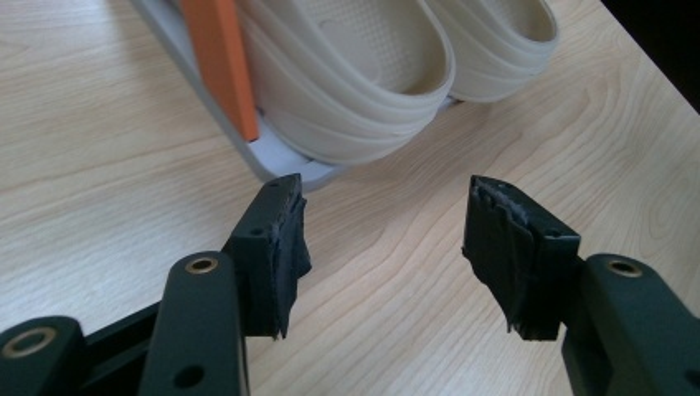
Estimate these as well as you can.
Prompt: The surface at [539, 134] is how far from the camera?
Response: 28.3 centimetres.

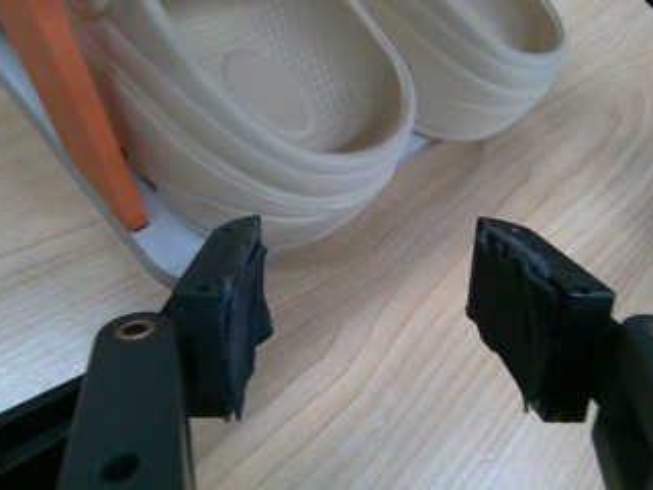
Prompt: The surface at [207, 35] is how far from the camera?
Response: 15.6 centimetres.

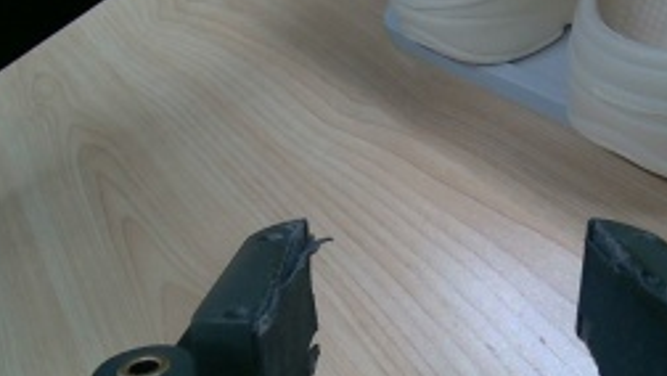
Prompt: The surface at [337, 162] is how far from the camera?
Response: 27.6 centimetres.

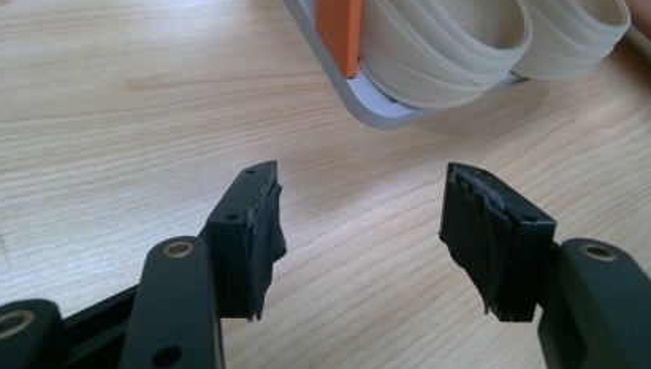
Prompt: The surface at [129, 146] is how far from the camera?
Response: 14.9 centimetres.

